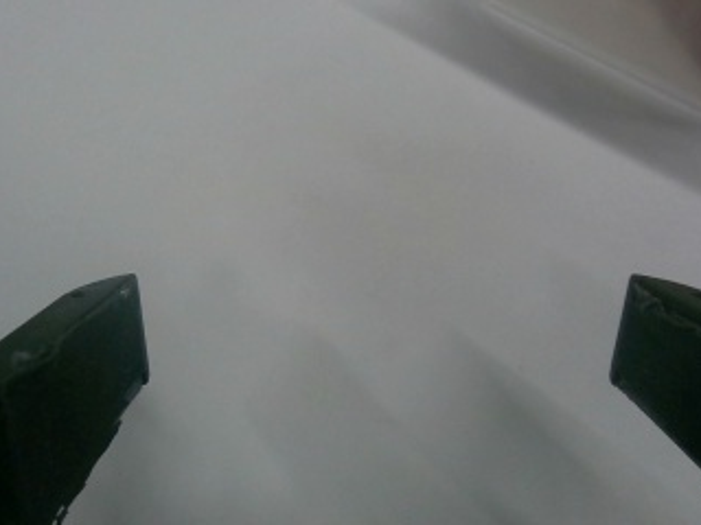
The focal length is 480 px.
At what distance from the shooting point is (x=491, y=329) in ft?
0.443

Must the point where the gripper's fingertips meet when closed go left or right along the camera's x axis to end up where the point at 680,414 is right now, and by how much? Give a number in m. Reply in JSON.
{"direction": "right", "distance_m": 0.047}

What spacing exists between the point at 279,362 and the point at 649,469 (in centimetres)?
9.7

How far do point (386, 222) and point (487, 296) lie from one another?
38 mm

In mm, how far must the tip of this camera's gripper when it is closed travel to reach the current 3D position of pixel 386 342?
27

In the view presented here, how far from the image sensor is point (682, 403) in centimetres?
7.5

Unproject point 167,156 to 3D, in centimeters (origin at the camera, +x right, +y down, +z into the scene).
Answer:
(-6.4, -3.7, 16.5)

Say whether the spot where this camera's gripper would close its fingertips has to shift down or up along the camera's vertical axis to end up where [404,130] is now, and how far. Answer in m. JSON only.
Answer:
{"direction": "up", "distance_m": 0.054}

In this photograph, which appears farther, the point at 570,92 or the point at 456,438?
the point at 570,92

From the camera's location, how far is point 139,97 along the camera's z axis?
180 millimetres

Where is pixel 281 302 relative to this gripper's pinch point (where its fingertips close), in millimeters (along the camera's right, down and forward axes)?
(-26, 5, 27)

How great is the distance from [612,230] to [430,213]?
56mm

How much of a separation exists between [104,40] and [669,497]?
24.9 cm

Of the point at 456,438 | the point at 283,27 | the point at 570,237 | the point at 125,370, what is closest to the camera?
the point at 125,370

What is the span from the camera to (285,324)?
0.136 metres

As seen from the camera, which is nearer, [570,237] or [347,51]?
[570,237]

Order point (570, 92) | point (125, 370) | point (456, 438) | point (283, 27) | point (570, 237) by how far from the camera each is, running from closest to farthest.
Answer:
point (125, 370)
point (456, 438)
point (570, 237)
point (570, 92)
point (283, 27)

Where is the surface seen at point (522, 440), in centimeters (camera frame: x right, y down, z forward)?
(4.3, 4.5, 12.1)

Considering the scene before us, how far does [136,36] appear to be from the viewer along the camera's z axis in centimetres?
19.8

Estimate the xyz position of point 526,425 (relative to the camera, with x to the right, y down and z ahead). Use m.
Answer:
(0.045, 0.042, 0.123)

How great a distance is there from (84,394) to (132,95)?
0.147m

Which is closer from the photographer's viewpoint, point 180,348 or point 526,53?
point 180,348

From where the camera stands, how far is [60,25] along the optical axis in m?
0.203

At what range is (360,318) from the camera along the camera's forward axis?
0.137m

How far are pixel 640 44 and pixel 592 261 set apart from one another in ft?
0.282

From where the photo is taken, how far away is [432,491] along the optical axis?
0.116 meters

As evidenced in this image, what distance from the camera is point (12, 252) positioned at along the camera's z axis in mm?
147
